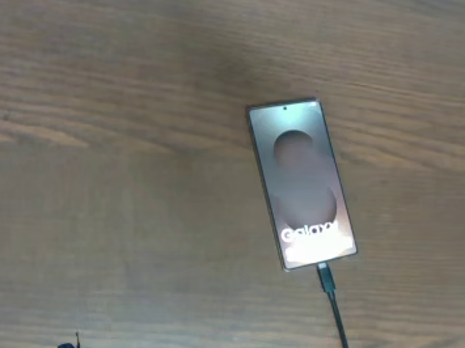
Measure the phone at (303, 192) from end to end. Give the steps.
True size ~ 16.2 cm
Opposite edges: (283, 103), (320, 262)
Size in the image = sqrt((320 - 283)**2 + (262 - 103)**2) = 163 px
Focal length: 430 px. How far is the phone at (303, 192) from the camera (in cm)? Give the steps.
Depth = focal length * true size / size in the image = 430 * 16.2 / 163 = 42.7 cm
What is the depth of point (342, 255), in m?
0.418
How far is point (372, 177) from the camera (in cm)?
44.6
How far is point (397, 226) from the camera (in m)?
0.444
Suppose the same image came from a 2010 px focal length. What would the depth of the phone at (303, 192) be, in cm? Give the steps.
Depth = focal length * true size / size in the image = 2010 * 16.2 / 163 = 199.8 cm
